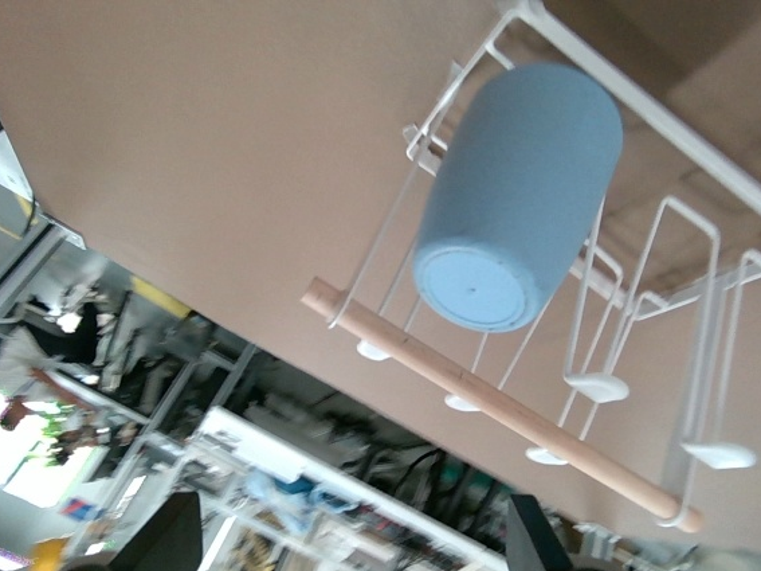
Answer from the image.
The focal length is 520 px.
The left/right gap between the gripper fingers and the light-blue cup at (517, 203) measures 6 cm right.
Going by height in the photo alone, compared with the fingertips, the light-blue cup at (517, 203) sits higher.
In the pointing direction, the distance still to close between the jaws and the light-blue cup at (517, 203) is 4 cm.
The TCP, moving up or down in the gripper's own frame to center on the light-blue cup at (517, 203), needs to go 11 cm up.
